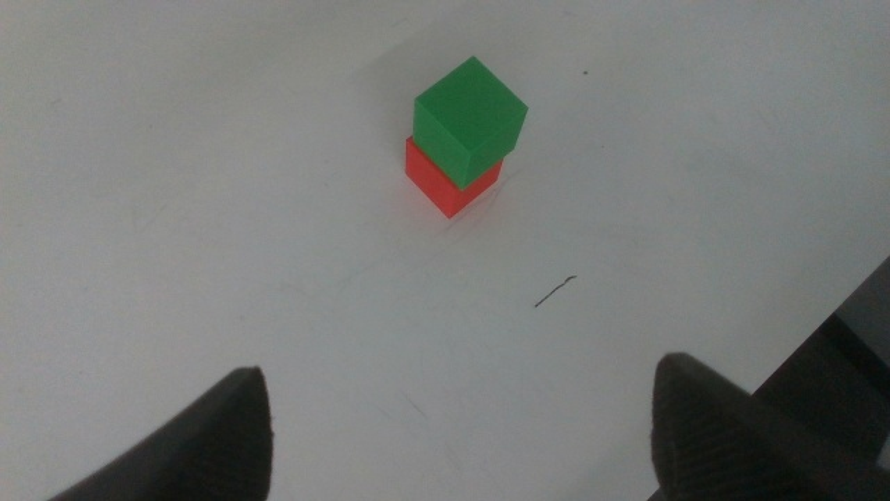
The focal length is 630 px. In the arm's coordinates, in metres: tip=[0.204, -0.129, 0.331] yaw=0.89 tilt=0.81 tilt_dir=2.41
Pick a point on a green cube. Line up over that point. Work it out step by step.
Green cube: pixel (467, 109)
Where the gripper would land: (441, 496)
Gap right in the picture ≈ 0.019 m
Gap up in the picture ≈ 0.198 m
Picture right, in the arm's axes = (cos(yaw), sin(yaw)) = (cos(0.89), sin(0.89)) = (0.629, 0.777)
Picture up, in the arm's axes = (-sin(yaw), cos(yaw)) = (-0.777, 0.629)
Move = gap right × picture right + gap up × picture up = 0.019 × (0.629, 0.777) + 0.198 × (-0.777, 0.629) = (-0.142, 0.139) m
New position = tip + move = (0.204, -0.129) + (-0.142, 0.139) = (0.062, 0.010) m
Distance to move = √((-0.142)² + 0.139²) = 0.199 m
Lined up before the move (within 0.02 m)? 0.199 ≥ 0.02, so no
